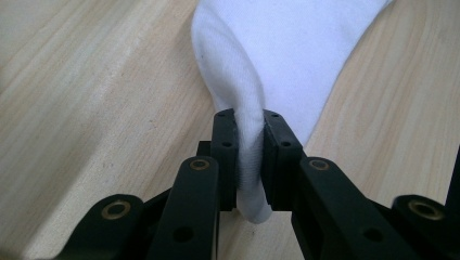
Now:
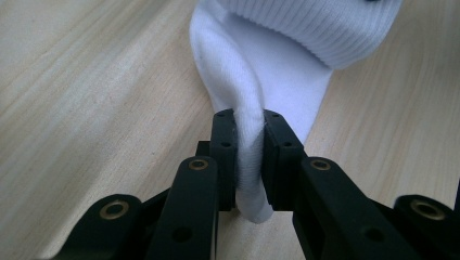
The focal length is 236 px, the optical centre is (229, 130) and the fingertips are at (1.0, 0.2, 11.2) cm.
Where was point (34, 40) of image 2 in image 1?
[31, 15]
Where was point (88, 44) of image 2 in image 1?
[84, 18]
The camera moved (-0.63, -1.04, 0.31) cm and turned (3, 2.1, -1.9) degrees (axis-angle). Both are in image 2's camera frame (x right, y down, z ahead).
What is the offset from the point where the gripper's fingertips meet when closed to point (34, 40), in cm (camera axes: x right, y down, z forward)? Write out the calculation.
In image 1: (31, 15)
Lens distortion: small
Corrected for the turn = (31, 15) rotated by (-3, -2.1, 1.9) degrees = (25, 20)
Disparity in y = 20 − 40 = -20 px
Pixels from centre = 20 − 130 = -110 px
Depth = (focal length × move down − pixels from centre × move ahead) / disparity = (236 × (-1.04) − (-110) × 0.31) / (-20) = (-245.44 − (-34.1)) / (-20) = -211.34 / (-20) = 10.6 cm
Right of the camera ≈ -8.9 cm
Down from the camera ≈ -4.1 cm
From the fingertips = (right, down, depth) − fingertips = (-8.9, -4.1, 10.6) − (1.0, 0.2, 11.2) = (-9.9, -4.3, -0.6) cm
Is that point where the fingertips would close? no
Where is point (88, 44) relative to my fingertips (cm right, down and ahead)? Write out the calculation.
In image 1: (84, 18)
Lens distortion: small
Corrected for the turn = (84, 18) rotated by (-3, -2.1, 1.9) degrees = (79, 26)
Disparity in y = 26 − 44 = -18 px
Pixels from centre = 26 − 130 = -104 px
Depth = (focal length × move down − pixels from centre × move ahead) / disparity = (236 × (-1.04) − (-104) × 0.31) / (-18) = (-245.44 − (-32.24)) / (-18) = -213.2 / (-18) = 11.8 cm
Right of the camera = (x − centre x) × depth / focal length = (88 − 229) × 11.8 / 236 = -7.1 cm
Down from the camera = (y − centre y) × depth / focal length = (44 − 130) × 11.8 / 236 = -4.3 cm
From the fingertips = (right, down, depth) − fingertips = (-7.1, -4.3, 11.8) − (1.0, 0.2, 11.2) = (-8.1, -4.5, 0.6) cm
Is that point where the fingertips would close? no
